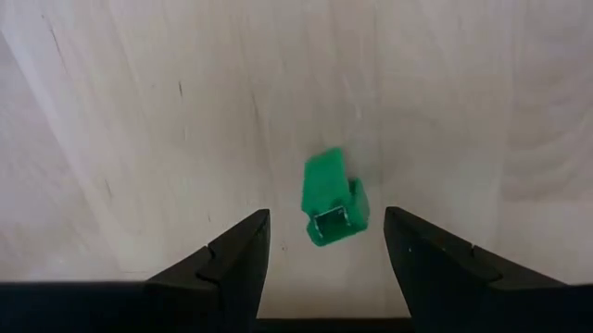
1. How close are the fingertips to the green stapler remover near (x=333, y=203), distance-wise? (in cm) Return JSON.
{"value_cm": 1.2}
